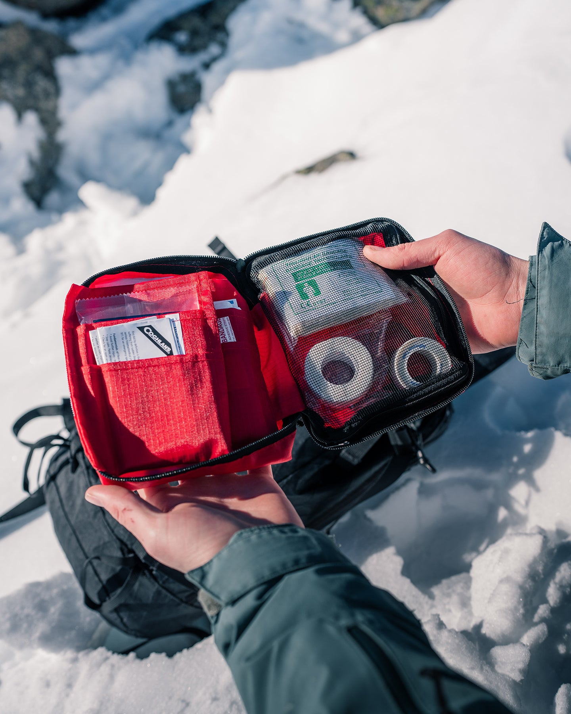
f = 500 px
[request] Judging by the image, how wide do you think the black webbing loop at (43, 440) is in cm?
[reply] 5.2 centimetres
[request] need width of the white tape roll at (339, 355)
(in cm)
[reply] 5.0 centimetres
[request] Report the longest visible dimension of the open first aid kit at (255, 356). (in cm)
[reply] 29.9 centimetres
